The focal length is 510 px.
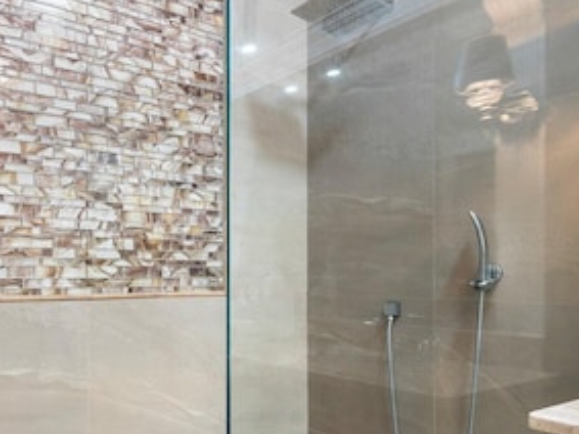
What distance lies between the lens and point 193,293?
7.14 ft

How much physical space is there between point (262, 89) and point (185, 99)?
0.75 metres

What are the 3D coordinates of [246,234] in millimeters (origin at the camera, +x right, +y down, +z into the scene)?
(-138, 55, 1483)

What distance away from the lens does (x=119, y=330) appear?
6.24ft

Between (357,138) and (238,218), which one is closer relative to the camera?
(238,218)

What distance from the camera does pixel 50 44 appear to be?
1844 mm

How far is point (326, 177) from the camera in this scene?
6.00 feet

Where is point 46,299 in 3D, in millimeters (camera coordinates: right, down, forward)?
(-896, 299, 1708)

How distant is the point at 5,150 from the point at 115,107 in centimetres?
49

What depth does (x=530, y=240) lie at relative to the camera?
71.3 inches

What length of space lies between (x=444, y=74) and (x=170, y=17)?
1.11 m

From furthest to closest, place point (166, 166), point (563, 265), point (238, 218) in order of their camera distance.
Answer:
1. point (166, 166)
2. point (563, 265)
3. point (238, 218)

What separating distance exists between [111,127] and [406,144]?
1.09 m

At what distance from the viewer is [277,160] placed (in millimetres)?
1657

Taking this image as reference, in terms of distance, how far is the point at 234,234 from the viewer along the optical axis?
1428 millimetres

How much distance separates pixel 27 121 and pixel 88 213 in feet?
1.30

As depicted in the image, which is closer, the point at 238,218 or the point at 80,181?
the point at 238,218

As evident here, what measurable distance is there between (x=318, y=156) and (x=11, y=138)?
1.07m

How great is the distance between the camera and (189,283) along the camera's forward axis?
2.17 m

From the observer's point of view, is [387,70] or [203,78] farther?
[203,78]

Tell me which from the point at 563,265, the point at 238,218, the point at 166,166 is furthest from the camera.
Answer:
the point at 166,166

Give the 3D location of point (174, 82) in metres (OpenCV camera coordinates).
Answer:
(-0.51, -0.56, 2.21)

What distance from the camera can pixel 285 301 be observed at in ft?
5.29
